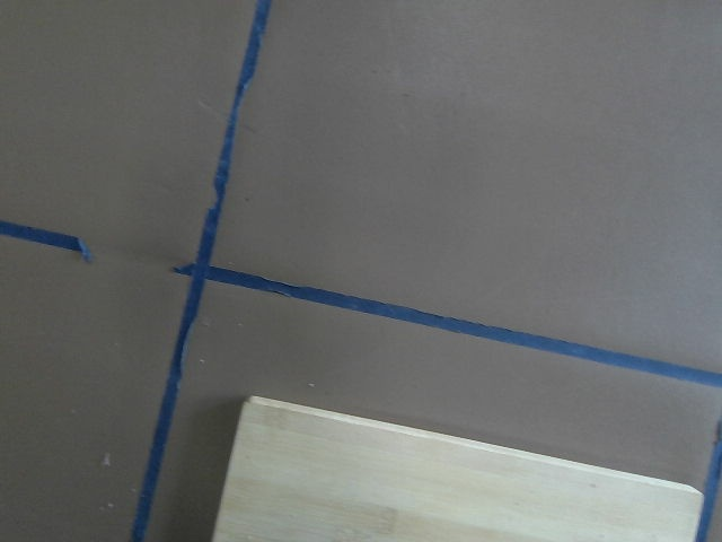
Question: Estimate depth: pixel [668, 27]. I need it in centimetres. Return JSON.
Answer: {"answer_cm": 38.9}

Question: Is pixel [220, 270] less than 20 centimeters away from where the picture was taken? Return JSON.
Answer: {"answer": false}

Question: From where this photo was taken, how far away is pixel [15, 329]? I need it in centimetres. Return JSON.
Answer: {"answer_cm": 37.3}

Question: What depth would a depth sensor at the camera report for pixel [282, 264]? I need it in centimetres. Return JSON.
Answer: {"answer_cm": 38.0}

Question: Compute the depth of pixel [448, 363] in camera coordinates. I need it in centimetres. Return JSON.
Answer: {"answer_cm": 38.3}

